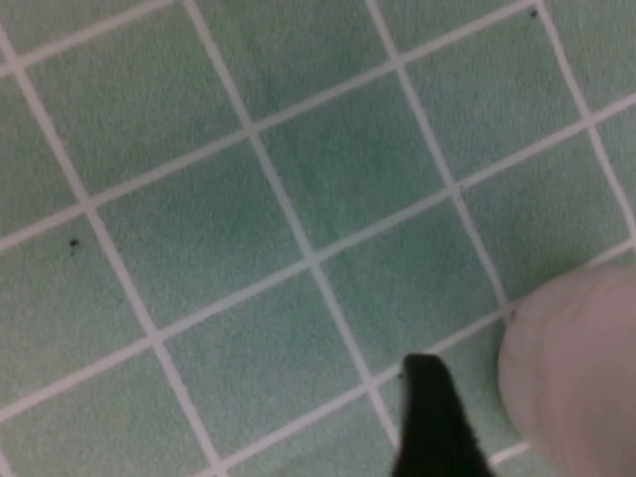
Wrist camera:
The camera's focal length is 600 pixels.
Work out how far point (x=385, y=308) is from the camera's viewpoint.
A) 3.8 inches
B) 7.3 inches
B)

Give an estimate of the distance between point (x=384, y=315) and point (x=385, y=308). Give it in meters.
0.002 meters

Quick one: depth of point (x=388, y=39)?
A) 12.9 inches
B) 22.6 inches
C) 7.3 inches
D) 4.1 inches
C)

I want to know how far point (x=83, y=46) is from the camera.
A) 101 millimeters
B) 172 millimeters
B)

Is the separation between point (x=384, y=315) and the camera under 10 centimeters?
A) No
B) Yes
A)

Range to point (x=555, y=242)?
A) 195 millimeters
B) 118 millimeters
A)

